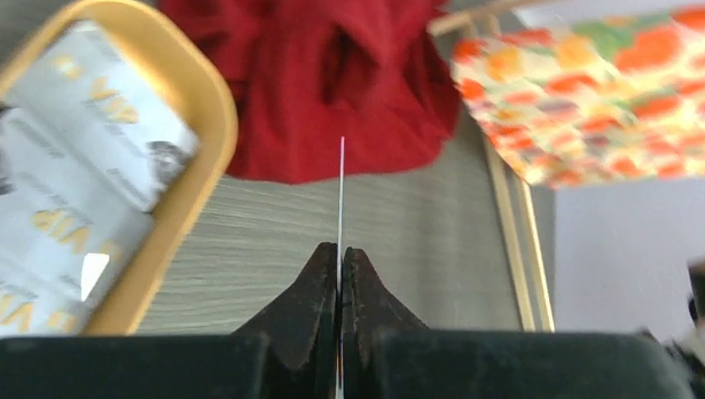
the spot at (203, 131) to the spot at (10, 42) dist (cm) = 9.8
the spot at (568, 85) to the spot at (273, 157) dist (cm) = 24.5
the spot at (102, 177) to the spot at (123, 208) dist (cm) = 1.8
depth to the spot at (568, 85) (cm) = 39.4
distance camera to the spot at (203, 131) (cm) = 27.9
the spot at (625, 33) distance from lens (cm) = 34.8
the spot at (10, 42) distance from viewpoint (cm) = 22.3
